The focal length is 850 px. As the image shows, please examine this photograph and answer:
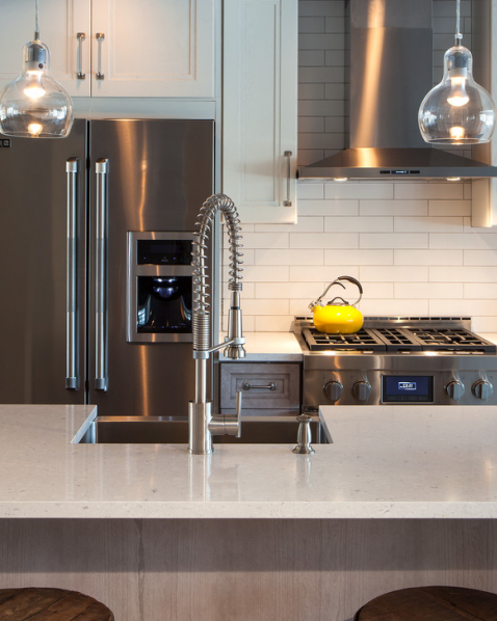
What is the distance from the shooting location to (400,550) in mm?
1942

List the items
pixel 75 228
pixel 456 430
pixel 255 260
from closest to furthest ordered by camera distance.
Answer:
pixel 456 430 → pixel 75 228 → pixel 255 260

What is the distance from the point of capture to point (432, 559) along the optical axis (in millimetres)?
1940

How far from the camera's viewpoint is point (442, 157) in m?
3.75

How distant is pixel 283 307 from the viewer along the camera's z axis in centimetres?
419

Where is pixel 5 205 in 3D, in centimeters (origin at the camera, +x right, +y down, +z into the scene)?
(-100, -43, 347)

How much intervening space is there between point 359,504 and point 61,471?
0.64m

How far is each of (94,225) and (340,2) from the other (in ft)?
5.55

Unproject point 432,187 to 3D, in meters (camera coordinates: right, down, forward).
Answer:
(0.90, -0.61, 4.17)

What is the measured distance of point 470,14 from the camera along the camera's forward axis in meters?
4.10

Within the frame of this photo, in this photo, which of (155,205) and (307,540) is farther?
(155,205)

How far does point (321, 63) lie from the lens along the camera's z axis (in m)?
4.12

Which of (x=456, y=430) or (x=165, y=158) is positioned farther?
(x=165, y=158)

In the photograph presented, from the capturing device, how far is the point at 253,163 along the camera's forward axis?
3.78m

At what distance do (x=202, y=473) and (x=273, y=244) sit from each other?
8.04 ft

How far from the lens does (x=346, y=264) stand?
4.20 metres

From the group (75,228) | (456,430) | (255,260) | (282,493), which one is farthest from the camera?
(255,260)

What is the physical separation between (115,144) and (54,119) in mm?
1611

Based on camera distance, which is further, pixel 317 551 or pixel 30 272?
pixel 30 272

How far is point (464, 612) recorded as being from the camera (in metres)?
1.69

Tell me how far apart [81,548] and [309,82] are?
2834 mm

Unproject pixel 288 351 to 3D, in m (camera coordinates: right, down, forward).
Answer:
(0.17, 0.17, 3.56)

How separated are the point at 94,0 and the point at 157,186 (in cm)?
85
